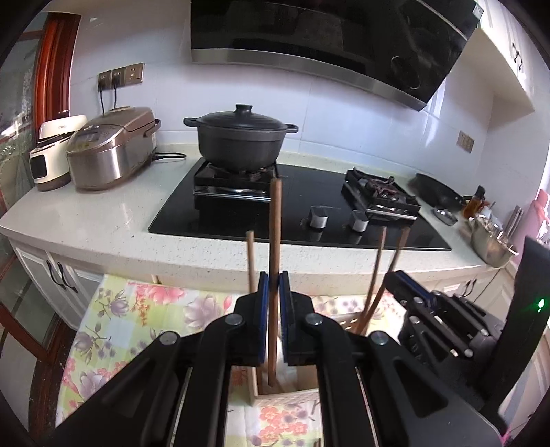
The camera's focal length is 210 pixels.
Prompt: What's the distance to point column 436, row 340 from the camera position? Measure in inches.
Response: ~3.3in.

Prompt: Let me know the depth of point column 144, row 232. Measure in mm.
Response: ~363mm.

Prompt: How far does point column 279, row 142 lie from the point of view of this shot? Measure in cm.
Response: ~48.9cm.

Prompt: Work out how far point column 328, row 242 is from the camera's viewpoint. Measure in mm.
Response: ~419mm.

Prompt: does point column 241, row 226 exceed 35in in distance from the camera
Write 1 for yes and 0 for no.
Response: 0

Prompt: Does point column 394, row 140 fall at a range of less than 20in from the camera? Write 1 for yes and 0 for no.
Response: 0

